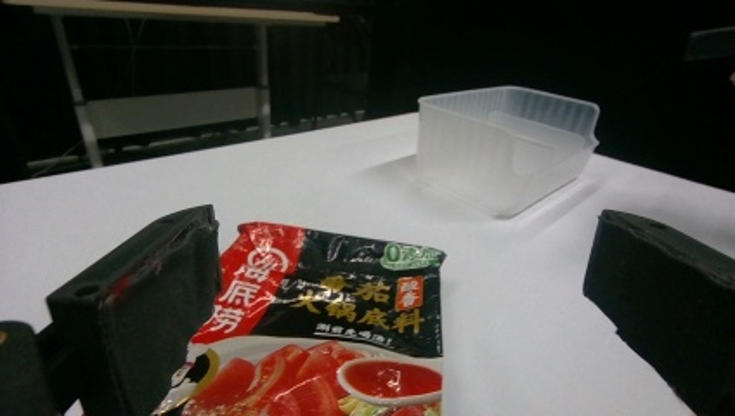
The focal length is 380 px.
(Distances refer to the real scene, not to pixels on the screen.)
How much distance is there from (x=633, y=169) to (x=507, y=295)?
419mm

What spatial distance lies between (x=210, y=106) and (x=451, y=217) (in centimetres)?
167.5

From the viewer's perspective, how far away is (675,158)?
0.639 metres

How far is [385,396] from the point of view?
0.543 ft

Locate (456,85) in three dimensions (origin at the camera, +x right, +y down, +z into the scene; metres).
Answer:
(0.286, -0.394, 1.208)

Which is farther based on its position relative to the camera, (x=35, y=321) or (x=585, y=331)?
(x=585, y=331)

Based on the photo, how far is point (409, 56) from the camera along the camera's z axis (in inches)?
56.62

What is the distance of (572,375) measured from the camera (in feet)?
0.725

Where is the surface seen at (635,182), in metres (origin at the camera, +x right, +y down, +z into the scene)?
(0.361, -0.035, 0.504)

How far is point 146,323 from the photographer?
0.205 ft

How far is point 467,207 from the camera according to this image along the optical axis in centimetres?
40.1

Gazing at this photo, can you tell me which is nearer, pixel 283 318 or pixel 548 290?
pixel 283 318

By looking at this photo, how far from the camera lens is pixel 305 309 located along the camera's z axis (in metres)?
0.216

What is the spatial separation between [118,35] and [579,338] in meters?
1.951

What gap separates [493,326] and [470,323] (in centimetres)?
1.5

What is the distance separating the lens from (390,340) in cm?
20.0

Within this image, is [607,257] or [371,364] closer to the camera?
[607,257]

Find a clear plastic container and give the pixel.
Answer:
[507, 144]
